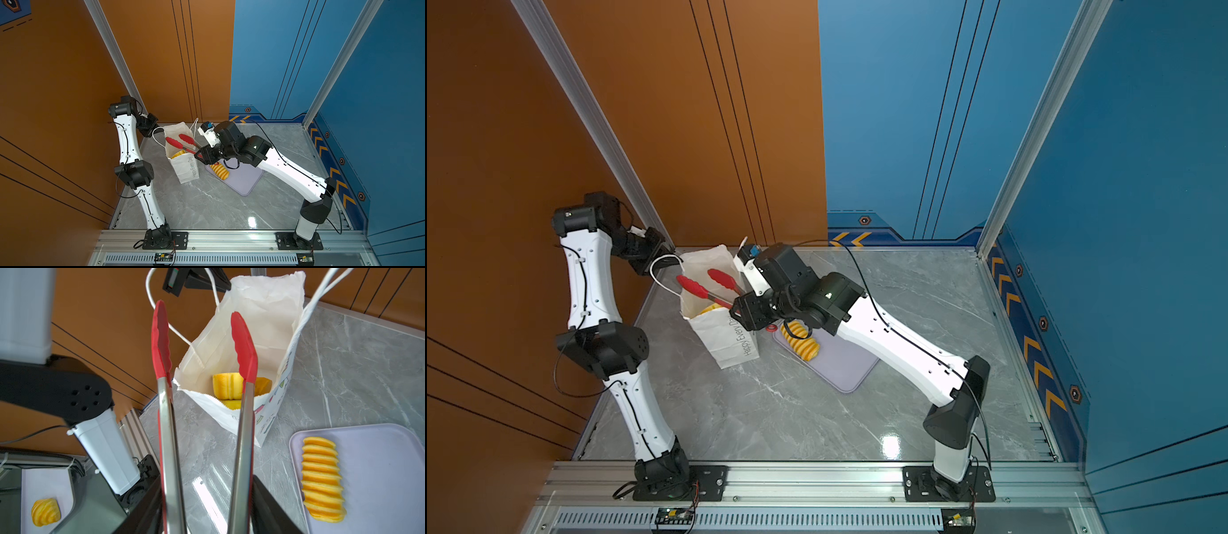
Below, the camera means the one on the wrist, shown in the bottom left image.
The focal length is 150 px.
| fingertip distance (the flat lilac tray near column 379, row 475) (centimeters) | 40 |
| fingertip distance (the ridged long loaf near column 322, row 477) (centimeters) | 31 |
